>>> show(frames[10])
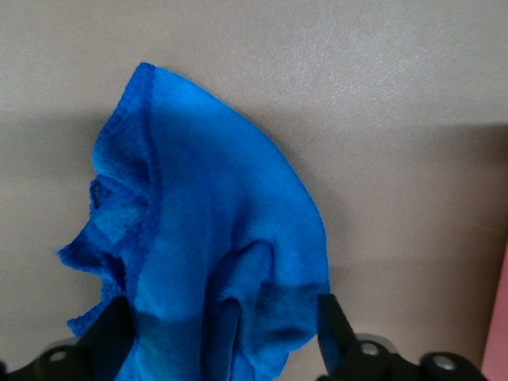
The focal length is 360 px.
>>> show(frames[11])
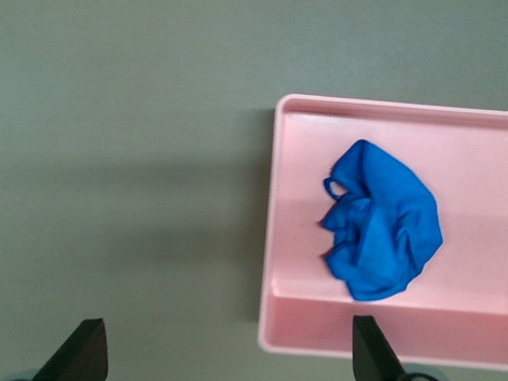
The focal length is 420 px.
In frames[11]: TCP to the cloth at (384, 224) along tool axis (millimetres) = 266
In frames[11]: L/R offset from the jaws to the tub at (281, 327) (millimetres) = 39 right
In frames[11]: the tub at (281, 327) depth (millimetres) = 436
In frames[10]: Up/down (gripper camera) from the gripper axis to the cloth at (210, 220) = up
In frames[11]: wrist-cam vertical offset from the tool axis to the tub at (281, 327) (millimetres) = 133 down
